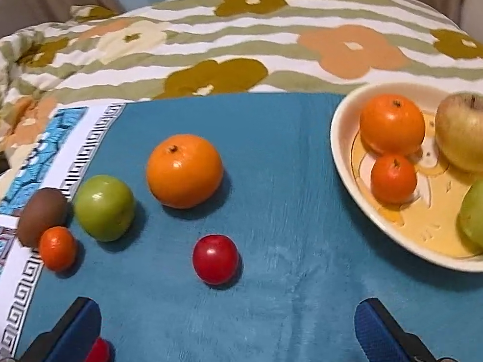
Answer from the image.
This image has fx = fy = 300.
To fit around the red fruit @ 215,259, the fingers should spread 32 millimetres.
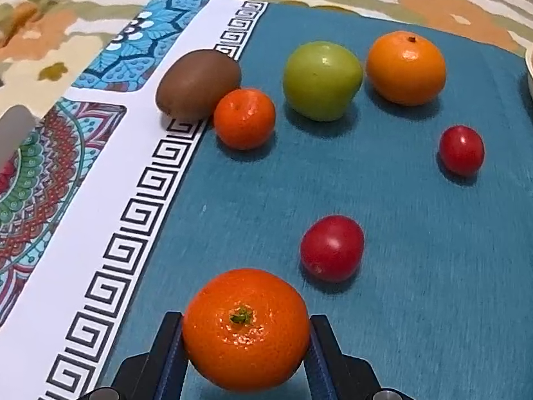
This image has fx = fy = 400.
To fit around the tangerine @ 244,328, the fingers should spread 34 millimetres.
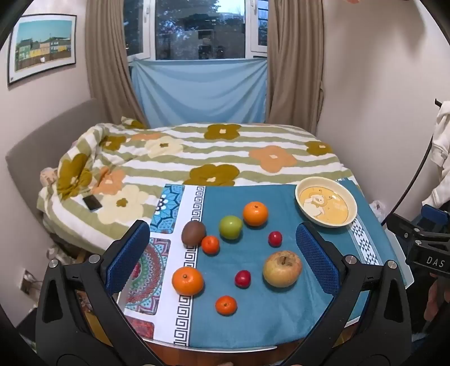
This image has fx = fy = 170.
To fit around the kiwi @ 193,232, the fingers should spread 53 millimetres.
